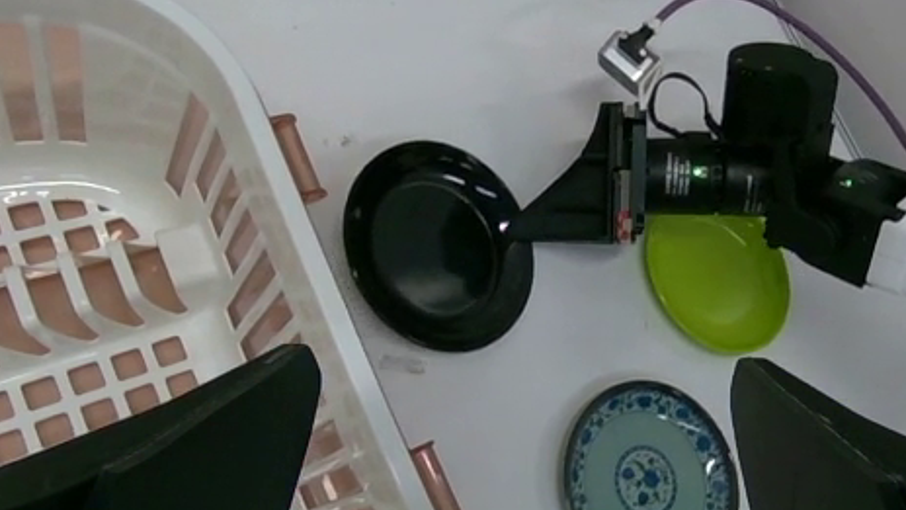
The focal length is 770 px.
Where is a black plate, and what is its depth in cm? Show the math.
Position in the image: (436, 268)
Opposite edges: (404, 143), (469, 348)
Span in the image = √((469 − 404)² + (348 − 143)²) = 215 px
True span ≈ 15.0 cm
Distance from the camera = focal length × true span / span in the image = 770 × 15.0 / 215 = 53.7 cm
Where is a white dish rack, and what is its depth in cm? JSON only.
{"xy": [123, 249], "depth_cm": 41.0}
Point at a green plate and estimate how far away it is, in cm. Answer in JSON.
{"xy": [717, 278], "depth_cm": 66.1}
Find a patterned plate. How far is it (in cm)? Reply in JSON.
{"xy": [649, 464], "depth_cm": 57.1}
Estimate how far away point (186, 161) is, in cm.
41.7
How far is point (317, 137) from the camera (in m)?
0.543
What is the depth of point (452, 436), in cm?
51.4
